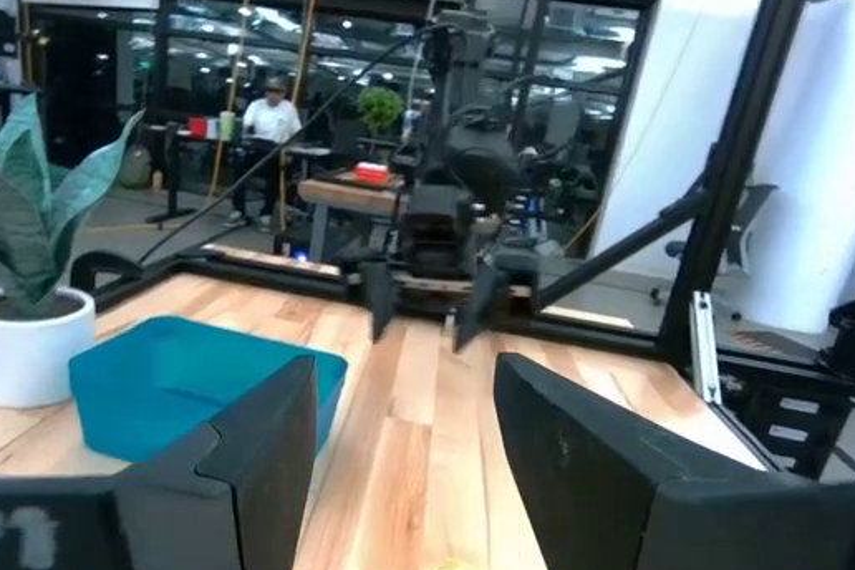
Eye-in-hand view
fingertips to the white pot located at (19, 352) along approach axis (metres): 0.28
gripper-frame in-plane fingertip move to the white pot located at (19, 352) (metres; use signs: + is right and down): [-0.28, 0.14]
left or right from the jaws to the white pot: left
